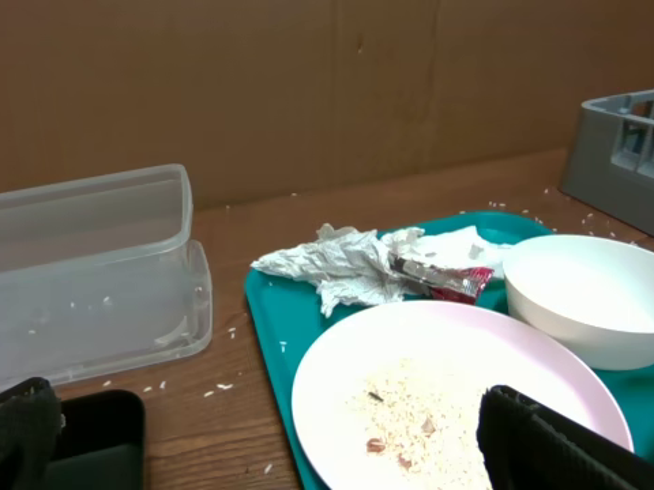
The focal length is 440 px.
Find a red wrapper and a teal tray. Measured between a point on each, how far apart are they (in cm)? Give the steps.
Red wrapper: at (451, 285), depth ≈ 34.4 cm
Teal tray: at (290, 321), depth ≈ 37.7 cm
Offset in the image plane ≈ 12.8 cm
Depth offset = 37.7 − 34.4 = 3.3 cm
Total distance = √(offset in the image plane² + depth offset²) = √(12.8² + 3.3²) = 13.2 cm
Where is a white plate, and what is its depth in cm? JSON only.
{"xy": [414, 328], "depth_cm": 33.0}
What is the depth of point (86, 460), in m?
0.283
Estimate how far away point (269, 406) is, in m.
0.307
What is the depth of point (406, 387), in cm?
29.2
